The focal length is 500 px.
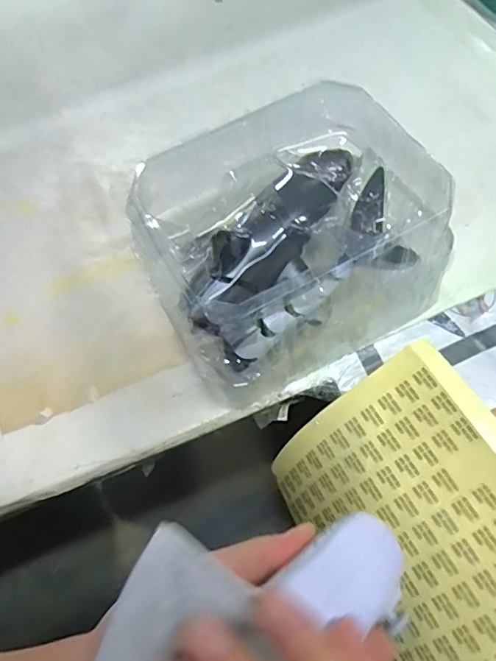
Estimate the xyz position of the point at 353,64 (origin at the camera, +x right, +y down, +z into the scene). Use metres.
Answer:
(0.103, -0.260, 0.485)

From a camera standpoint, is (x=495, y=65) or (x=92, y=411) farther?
(x=495, y=65)

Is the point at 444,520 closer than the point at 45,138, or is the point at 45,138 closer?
the point at 444,520

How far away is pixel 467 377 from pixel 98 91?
439mm

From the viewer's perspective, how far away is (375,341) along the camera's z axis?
0.373 m

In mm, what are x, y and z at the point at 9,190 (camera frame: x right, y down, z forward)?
(-228, -134, 473)

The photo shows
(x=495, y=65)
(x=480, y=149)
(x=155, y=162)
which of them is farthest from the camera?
(x=495, y=65)

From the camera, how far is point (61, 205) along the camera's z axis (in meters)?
0.459

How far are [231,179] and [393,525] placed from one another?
0.276 meters

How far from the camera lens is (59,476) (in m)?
0.346

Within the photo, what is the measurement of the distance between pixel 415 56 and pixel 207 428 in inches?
16.42

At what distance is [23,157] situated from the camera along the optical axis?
1.586ft

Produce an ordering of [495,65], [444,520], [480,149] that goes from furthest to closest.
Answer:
[495,65] → [480,149] → [444,520]

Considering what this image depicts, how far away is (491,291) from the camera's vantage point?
38.2cm

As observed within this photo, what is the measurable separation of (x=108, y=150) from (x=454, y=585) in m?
0.462

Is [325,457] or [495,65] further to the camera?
[495,65]

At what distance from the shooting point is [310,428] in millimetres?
377

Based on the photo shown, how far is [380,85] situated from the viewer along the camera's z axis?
1.540ft

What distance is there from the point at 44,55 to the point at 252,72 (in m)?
0.224

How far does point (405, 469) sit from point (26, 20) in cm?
58.3

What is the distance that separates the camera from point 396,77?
47.6cm

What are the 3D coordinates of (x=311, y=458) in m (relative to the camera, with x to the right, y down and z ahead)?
(0.048, 0.097, 0.377)

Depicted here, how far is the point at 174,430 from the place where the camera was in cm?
35.8
